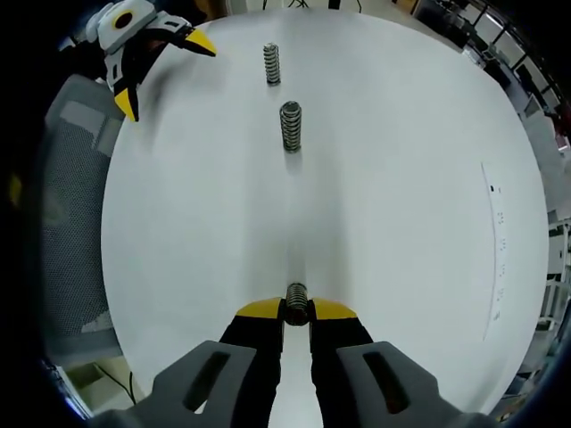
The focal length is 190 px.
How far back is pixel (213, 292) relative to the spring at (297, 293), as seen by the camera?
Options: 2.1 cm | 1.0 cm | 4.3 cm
2.1 cm
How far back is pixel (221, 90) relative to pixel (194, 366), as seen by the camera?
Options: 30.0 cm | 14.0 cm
14.0 cm
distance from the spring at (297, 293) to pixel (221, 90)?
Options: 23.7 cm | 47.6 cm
23.7 cm
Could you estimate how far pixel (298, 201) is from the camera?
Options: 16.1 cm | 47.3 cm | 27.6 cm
16.1 cm
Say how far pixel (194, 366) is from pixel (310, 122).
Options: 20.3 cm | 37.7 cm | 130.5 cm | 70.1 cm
20.3 cm
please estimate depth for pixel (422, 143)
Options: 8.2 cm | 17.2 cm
17.2 cm
